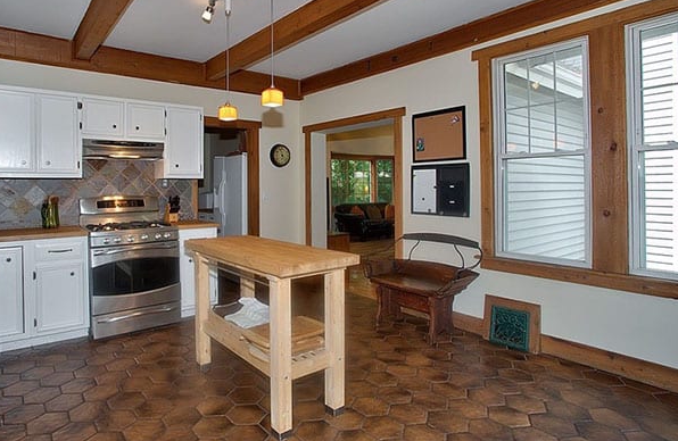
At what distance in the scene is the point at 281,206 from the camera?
220 inches

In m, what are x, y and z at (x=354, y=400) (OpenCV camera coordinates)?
(0.08, 1.11, 2.70)

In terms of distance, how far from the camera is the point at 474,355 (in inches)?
137

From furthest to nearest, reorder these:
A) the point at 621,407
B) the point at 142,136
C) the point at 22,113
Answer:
the point at 142,136, the point at 22,113, the point at 621,407

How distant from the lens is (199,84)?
15.1ft

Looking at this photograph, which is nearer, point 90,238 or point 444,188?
point 90,238

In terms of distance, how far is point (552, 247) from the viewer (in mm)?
3603

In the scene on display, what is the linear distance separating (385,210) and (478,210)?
22.7ft

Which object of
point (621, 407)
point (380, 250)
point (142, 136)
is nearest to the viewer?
point (621, 407)

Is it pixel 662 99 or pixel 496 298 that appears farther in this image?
pixel 496 298

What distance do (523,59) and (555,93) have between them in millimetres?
405

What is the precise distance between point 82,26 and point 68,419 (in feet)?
10.2

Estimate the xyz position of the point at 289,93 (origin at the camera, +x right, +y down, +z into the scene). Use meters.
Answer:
(-0.69, -1.72, 5.46)

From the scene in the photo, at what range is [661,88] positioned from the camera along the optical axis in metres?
3.03

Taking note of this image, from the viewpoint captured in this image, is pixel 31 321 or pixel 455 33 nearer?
pixel 31 321

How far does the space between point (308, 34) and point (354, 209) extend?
281 inches

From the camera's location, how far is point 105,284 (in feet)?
11.4

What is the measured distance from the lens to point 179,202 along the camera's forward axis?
445 cm

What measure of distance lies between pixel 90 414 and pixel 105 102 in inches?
107

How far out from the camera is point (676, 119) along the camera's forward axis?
2991mm

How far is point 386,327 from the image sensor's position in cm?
404

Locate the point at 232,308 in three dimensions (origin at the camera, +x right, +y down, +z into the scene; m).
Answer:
(-0.76, 0.62, 2.91)

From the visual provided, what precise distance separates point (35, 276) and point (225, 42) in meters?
2.74
